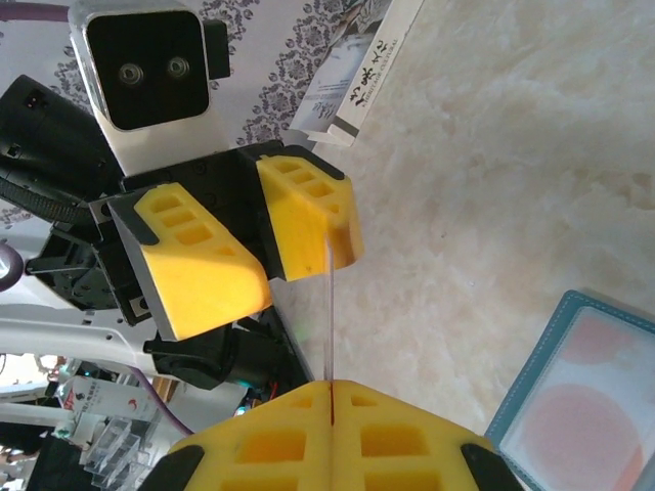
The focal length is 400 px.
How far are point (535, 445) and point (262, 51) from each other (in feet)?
2.105

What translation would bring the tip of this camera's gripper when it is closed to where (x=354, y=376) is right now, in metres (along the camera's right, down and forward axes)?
(0.024, 0.081, 0.275)

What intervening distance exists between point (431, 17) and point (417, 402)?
0.452m

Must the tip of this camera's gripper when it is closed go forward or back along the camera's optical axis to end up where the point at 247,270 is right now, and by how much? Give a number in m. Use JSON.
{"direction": "forward", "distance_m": 0.025}

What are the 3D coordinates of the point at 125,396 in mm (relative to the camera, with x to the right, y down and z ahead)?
(-408, 296, 805)

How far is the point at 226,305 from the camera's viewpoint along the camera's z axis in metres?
0.123

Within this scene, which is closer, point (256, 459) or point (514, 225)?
point (256, 459)

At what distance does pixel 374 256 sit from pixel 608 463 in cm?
26.0

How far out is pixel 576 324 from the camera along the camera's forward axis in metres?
0.219

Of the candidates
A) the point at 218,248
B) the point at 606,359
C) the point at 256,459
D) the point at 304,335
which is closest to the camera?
the point at 256,459

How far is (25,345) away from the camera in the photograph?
377mm

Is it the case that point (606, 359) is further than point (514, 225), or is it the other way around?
point (514, 225)

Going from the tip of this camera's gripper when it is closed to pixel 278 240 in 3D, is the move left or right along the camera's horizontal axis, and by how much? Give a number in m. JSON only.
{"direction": "left", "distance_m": 0.023}

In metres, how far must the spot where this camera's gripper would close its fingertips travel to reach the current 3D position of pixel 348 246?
0.058

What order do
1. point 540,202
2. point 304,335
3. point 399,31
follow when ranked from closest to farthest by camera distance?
point 540,202, point 304,335, point 399,31

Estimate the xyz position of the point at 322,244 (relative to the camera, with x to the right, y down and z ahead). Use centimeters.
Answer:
(-0.2, -0.2, 14.8)

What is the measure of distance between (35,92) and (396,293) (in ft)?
0.952

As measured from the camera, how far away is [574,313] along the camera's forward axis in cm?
22.4

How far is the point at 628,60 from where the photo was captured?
0.258 meters

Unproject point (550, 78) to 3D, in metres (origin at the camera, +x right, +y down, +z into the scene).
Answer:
(0.170, -0.132, 0.306)

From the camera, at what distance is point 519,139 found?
0.309m

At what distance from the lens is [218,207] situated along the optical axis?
0.610 ft

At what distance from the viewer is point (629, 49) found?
0.853 feet

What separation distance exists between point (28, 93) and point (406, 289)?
292 millimetres

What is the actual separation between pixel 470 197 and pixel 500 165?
0.034 meters

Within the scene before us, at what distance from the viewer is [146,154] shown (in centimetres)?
17.1

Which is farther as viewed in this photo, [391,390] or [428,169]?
[428,169]
